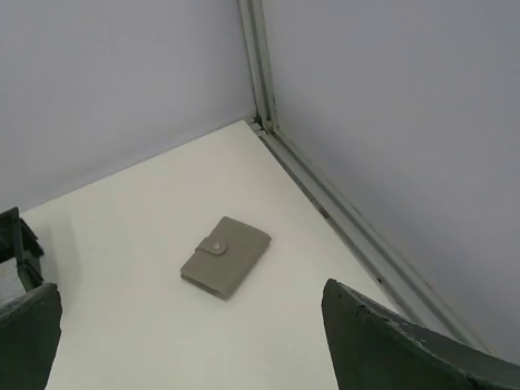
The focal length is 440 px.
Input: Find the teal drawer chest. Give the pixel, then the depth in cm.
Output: No teal drawer chest in view, so I can't say.
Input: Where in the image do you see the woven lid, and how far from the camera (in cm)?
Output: I can't spot any woven lid.
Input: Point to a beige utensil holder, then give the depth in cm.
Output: I don't see a beige utensil holder.
